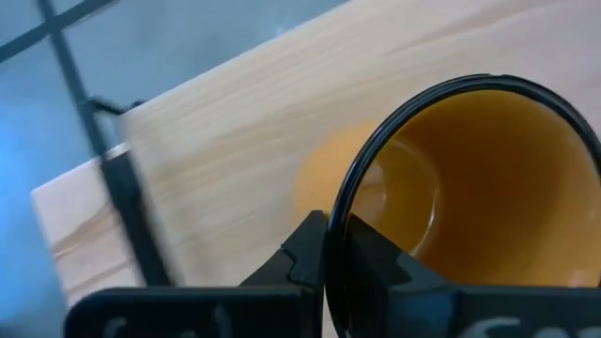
From where the camera sits, does the shelf board at (235, 122) lie nearer than the spot at pixel (392, 263)? Yes or no?
no
how far is the shelf board at (235, 122) from the spot at pixel (392, 263) in real life
[inches] Leave out the unit.
7.0
Would you say the spot at pixel (175, 84) lies more than 70 inches from where the camera is? Yes or no?
no
